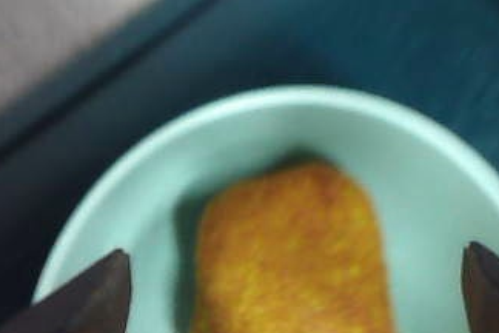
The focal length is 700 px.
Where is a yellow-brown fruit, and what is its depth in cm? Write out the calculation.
Location: (291, 307)
Edges: (191, 323), (388, 294)
Apparent size = √((388 - 191)² + (323 - 294)²) = 199 px
True size ≈ 5.1 cm
Depth = focal length × true size / apparent size = 700 × 5.1 / 199 = 17.9 cm
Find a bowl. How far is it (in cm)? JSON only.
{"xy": [442, 174], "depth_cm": 18.5}
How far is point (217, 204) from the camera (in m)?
0.191
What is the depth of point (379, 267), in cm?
18.3
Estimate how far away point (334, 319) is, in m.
0.167
